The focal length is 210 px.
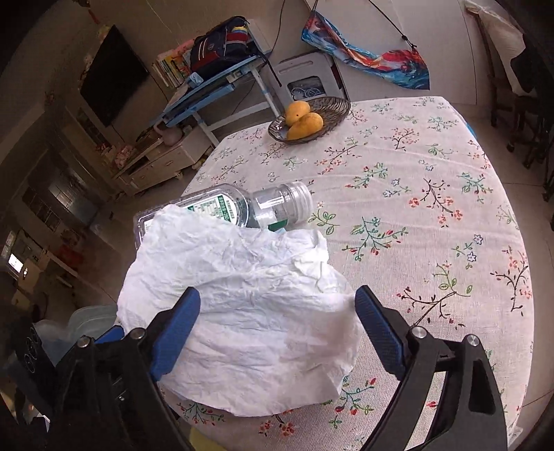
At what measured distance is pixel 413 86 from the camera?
0.69 meters

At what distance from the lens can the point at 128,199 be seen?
2.47 metres

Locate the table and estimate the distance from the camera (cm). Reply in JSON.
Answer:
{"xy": [433, 208], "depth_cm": 14.9}

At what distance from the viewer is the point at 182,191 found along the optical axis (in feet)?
5.02

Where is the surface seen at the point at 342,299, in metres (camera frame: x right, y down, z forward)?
(0.037, 0.037, 0.111)

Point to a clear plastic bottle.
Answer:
(229,208)

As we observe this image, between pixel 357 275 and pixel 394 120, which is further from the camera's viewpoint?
pixel 394 120

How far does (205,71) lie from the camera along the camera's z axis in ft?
2.59

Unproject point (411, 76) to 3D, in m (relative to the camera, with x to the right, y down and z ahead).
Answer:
(0.633, -0.736, 0.645)

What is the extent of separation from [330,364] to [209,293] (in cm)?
8.3

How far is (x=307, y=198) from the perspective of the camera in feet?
0.62

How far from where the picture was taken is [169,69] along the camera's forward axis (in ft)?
3.31

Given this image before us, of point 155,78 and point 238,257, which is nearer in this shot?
point 238,257

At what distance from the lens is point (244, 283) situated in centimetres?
11.9

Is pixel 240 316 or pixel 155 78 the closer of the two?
pixel 240 316

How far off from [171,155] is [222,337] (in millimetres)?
1734

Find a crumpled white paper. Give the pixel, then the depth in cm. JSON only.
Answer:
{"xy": [249, 323], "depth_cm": 11.6}

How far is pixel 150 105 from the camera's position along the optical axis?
1496mm

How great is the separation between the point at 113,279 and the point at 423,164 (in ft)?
6.47

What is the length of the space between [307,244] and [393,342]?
0.08m
